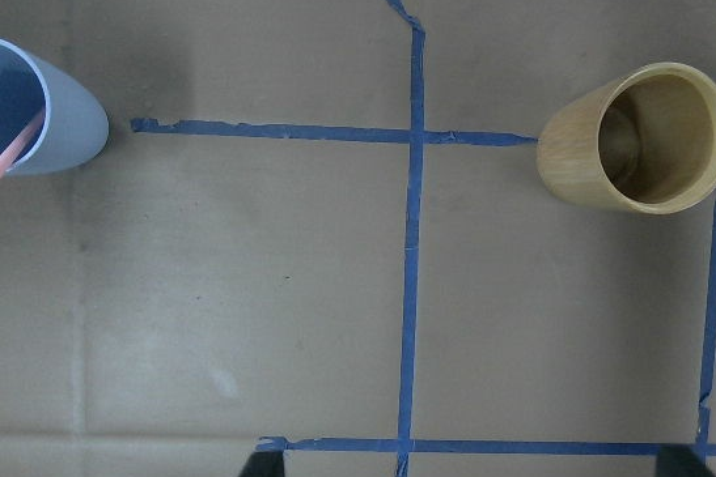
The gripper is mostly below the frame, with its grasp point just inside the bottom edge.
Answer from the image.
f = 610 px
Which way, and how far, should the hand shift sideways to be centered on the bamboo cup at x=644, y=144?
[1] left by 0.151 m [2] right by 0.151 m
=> [2] right by 0.151 m
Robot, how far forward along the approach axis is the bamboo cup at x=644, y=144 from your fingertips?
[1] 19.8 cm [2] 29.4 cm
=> [2] 29.4 cm
